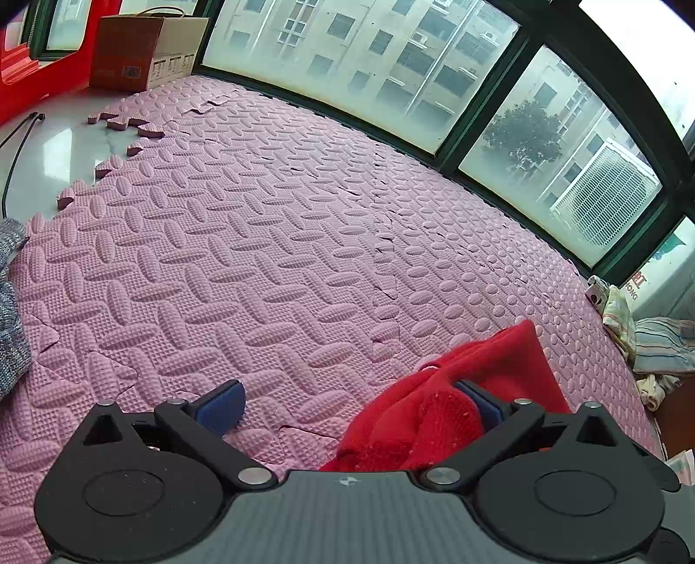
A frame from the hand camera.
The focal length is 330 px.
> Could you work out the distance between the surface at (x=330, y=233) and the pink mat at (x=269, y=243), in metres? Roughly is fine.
0.06m.
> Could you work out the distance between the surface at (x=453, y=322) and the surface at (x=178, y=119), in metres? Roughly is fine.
0.42m.
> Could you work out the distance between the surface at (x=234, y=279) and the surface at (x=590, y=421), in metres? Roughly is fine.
0.21m.
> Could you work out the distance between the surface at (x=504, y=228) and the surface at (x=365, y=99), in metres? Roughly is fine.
0.39m.
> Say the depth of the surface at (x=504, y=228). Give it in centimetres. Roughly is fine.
59cm.
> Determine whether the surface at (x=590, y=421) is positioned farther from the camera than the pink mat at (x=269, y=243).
No.
